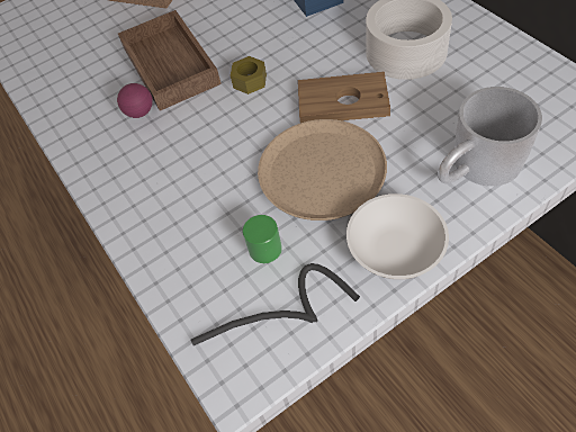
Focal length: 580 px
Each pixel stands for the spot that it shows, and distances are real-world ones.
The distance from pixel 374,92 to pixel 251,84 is 14.3 cm.
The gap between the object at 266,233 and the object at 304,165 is 2.4 cm.
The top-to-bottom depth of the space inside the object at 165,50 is 1.9 cm.
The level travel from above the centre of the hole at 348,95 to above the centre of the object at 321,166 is 10.3 cm.
